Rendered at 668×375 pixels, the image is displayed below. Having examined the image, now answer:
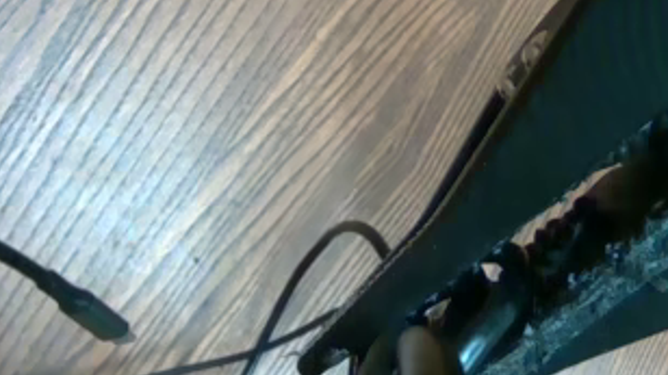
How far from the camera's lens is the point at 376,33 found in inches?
17.08

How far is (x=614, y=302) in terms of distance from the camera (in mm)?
93

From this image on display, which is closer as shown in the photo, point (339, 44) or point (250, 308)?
point (250, 308)

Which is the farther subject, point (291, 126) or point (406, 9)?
point (406, 9)

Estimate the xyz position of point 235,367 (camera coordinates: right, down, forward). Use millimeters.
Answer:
(-53, 97, 381)

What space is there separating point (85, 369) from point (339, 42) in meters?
0.228

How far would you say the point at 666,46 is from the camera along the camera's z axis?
8.5cm

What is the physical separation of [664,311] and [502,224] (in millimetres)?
25

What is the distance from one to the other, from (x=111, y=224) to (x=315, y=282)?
0.367 feet

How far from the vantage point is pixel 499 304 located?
0.332 feet

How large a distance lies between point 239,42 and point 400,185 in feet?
0.400

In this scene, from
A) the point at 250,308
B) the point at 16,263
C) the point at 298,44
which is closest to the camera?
the point at 16,263

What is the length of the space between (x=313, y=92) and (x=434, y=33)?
3.51 inches

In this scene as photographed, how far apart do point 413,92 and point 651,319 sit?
0.351 meters

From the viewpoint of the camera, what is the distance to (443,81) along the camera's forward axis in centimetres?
44.1

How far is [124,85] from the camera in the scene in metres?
0.390

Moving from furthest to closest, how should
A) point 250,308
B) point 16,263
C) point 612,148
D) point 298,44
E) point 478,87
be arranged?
point 478,87 → point 298,44 → point 250,308 → point 16,263 → point 612,148

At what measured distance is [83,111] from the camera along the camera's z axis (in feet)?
1.255

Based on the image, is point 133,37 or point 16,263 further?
point 133,37

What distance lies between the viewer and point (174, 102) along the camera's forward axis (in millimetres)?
396

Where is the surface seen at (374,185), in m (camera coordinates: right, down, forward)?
(0.024, -0.001, 0.418)

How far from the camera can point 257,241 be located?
39.5 cm

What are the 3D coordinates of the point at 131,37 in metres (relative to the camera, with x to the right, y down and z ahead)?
(-0.106, -0.078, 0.395)
